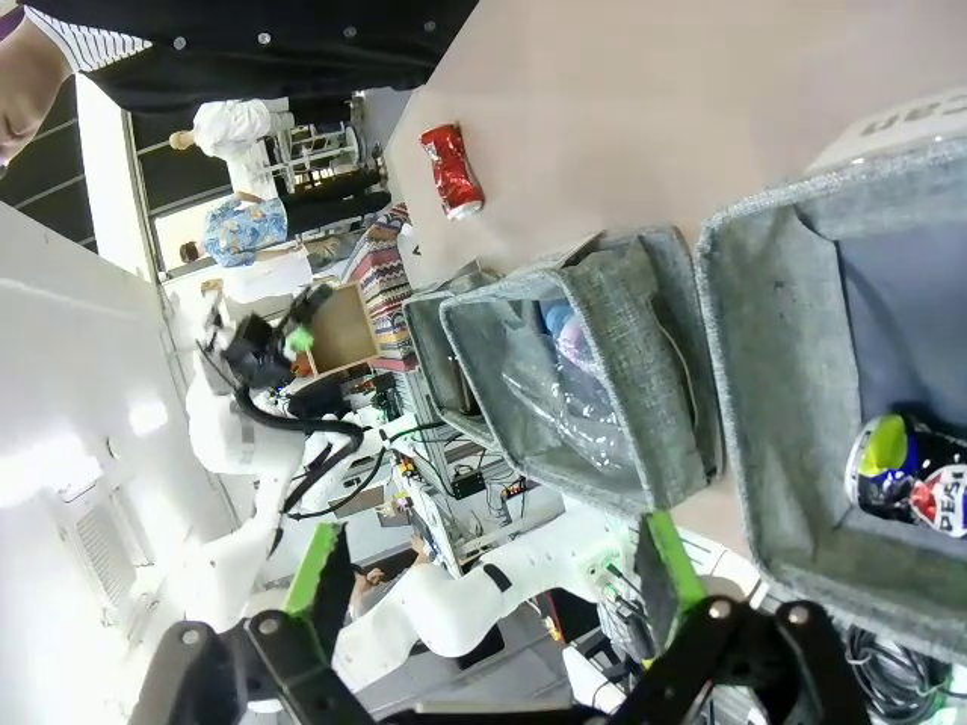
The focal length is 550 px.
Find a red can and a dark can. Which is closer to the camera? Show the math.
Red can: at (451, 171), depth: about 67.6 cm
Dark can: at (907, 473), depth: about 21.5 cm
Depths: 21.5 < 67.6
Closer: dark can
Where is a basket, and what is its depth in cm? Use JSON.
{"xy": [786, 317], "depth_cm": 29.5}
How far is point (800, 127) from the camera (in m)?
0.26
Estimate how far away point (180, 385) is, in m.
4.95
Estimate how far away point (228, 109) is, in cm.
338.9
